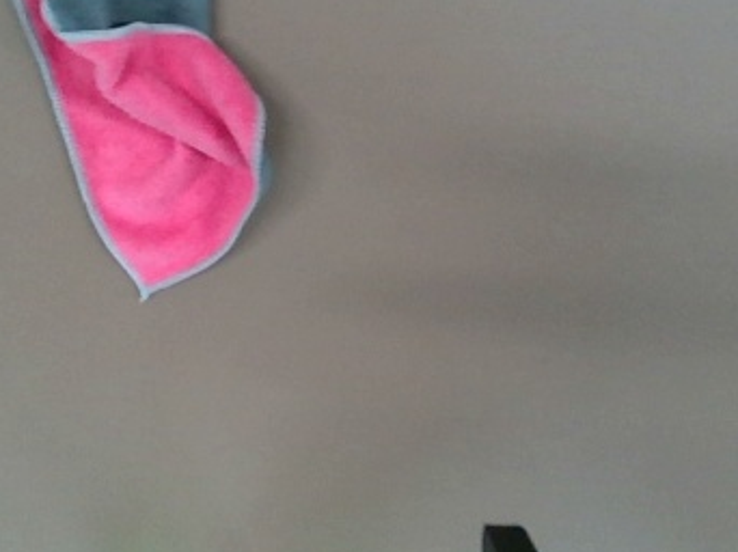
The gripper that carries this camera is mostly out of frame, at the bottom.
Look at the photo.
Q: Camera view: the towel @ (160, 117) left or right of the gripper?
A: left
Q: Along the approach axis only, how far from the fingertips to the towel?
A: 365 millimeters
